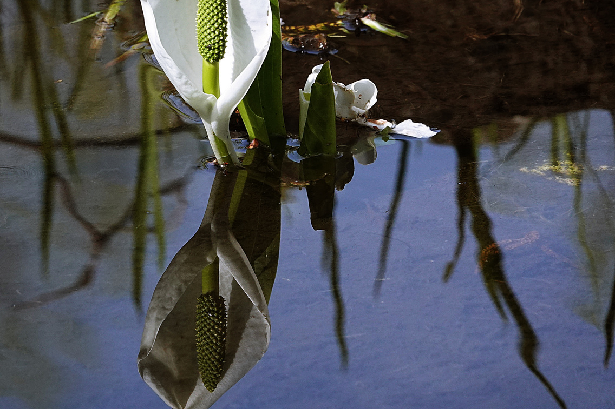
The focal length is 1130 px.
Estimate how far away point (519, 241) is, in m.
0.770
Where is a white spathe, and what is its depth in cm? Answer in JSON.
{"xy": [178, 21], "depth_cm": 80.2}
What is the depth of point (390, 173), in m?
0.838
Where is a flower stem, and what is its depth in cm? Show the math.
Pixel: (214, 91)
Edge pixels: (209, 62), (220, 161)
Span in the image = sqrt((220 - 209)**2 + (161 - 62)**2) = 100 px
Physical span ~ 7.1 cm
Depth = focal length * physical span / span in the image = 1130 * 7.1 / 100 = 80.2 cm
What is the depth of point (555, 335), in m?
0.706
